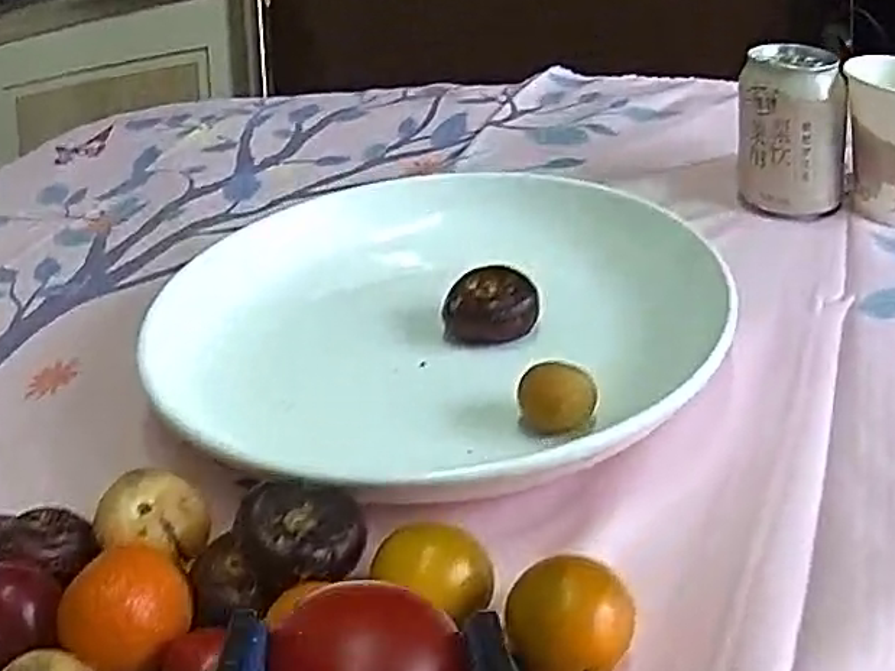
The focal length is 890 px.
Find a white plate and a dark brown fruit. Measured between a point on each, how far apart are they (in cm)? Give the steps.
White plate: pixel (294, 352), depth ≈ 40.6 cm
Dark brown fruit: pixel (495, 307), depth ≈ 37.5 cm
Offset in the image plane ≈ 8.9 cm
Depth offset = 40.6 − 37.5 = 3.1 cm
Total distance = √(offset in the image plane² + depth offset²) = √(8.9² + 3.1²) = 9.4 cm
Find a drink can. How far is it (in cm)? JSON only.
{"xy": [793, 84], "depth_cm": 41.7}
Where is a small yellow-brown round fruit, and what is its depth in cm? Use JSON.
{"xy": [560, 398], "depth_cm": 31.8}
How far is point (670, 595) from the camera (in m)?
0.265
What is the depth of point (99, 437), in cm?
38.7
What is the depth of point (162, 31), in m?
1.310
